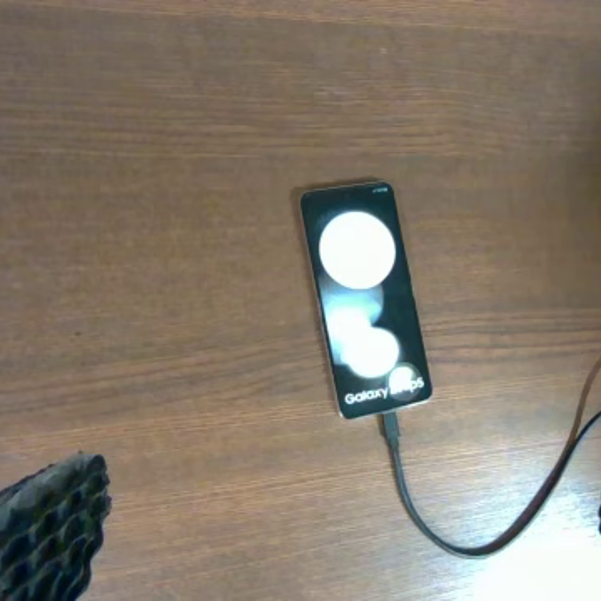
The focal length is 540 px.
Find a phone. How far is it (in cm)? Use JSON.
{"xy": [373, 334], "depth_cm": 39.4}
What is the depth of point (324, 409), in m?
0.387
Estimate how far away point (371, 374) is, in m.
0.391
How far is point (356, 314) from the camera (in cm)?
39.2
